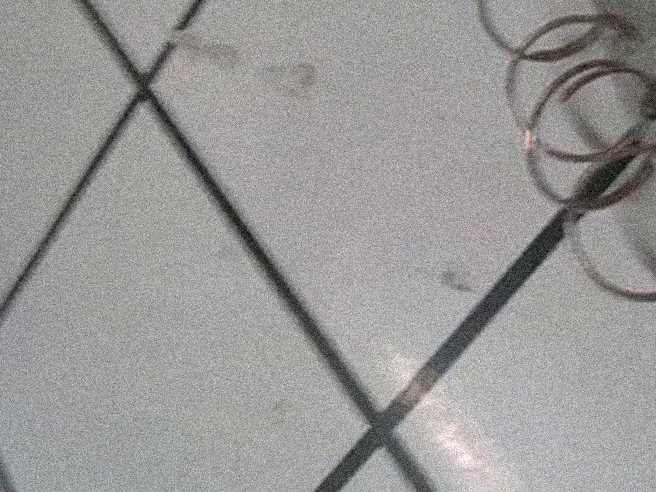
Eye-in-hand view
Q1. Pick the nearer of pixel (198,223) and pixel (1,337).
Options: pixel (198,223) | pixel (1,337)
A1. pixel (198,223)

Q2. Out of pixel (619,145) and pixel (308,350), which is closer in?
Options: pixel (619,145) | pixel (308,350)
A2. pixel (619,145)

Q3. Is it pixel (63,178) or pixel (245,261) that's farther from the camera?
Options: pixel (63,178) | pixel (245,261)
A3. pixel (63,178)

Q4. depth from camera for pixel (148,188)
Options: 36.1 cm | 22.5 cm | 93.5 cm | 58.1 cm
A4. 22.5 cm

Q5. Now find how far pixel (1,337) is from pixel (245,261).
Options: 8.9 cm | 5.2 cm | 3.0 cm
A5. 8.9 cm

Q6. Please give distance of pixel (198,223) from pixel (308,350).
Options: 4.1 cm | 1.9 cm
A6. 4.1 cm

